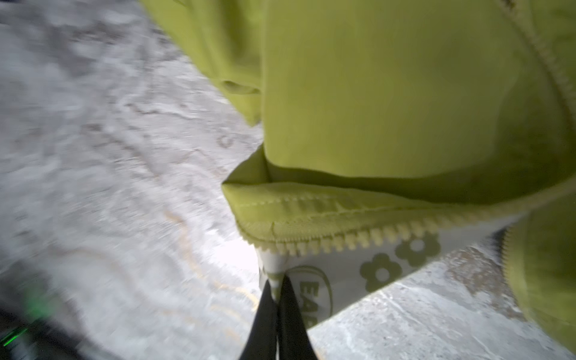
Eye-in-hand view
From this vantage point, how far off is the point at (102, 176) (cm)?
22.9
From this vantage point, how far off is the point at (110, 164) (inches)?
8.9
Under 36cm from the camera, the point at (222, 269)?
Yes
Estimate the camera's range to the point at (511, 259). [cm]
13.6
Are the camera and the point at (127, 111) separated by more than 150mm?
Yes
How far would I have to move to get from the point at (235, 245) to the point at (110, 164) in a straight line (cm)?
16.8
